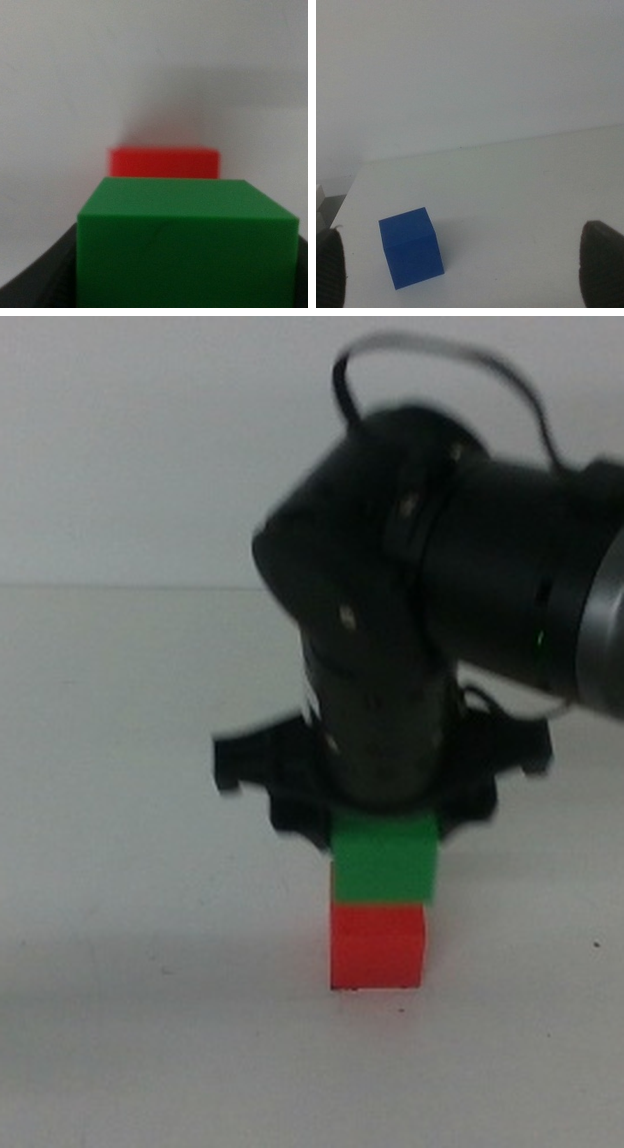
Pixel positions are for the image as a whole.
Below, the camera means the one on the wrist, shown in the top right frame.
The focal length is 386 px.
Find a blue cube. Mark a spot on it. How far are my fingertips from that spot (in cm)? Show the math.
Where the fingertips would meet: at (465, 248), depth ~ 11.9 cm
Blue cube: at (410, 247), depth ~ 35.9 cm
Ahead = object depth - fingertip depth = 35.9 - 11.9 = 24.0 cm
Right of the fingertips ~ -4.4 cm
Down from the fingertips ~ 5.6 cm
Total distance = sqrt(ahead**2 + right**2 + down**2) = sqrt(24.0**2 + (-4.4)**2 + 5.6**2) = 25.0 cm
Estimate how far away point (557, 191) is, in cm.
48.4
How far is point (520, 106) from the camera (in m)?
0.61
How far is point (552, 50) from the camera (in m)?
0.57
